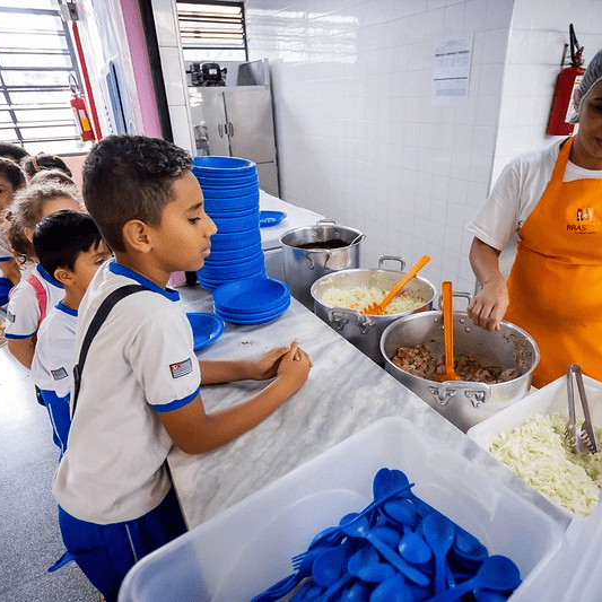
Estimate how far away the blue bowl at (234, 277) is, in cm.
180.4
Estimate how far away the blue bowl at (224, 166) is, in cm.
181.2
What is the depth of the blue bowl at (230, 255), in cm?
170.8
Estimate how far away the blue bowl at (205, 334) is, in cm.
149.4
